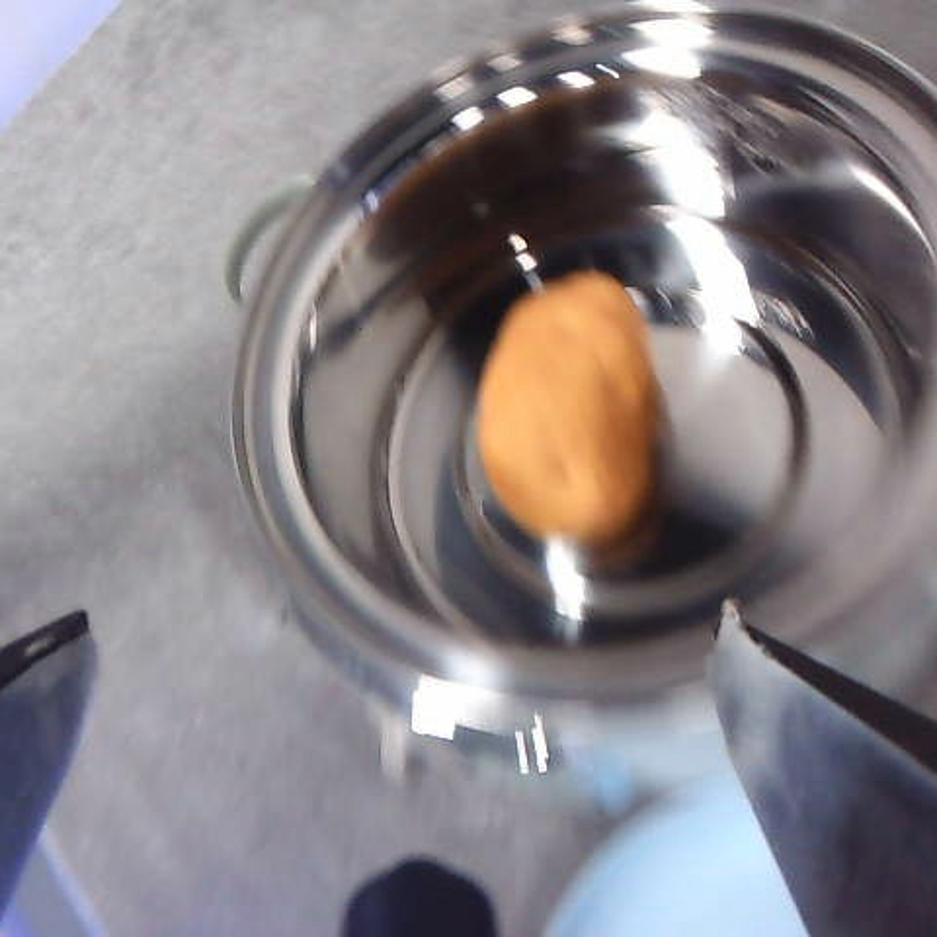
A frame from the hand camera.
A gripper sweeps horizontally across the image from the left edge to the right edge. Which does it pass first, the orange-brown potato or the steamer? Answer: The steamer.
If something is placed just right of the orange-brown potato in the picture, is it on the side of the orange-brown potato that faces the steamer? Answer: No.
